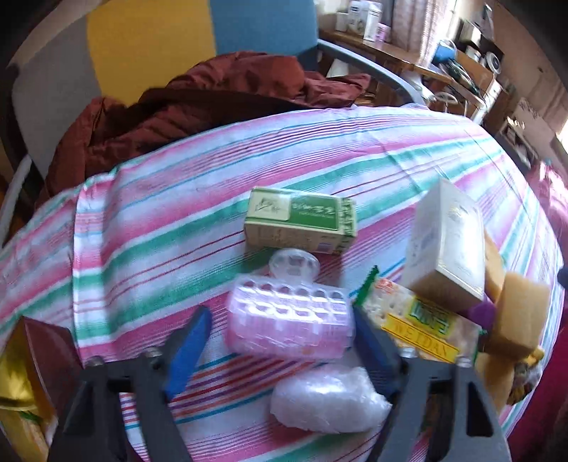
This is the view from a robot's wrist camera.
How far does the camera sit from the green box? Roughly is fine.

About 13 centimeters

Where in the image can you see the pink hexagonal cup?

Not in the image

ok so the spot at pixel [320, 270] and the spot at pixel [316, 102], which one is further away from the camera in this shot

The spot at pixel [316, 102]

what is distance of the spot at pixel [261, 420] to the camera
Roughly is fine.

About 10 centimeters

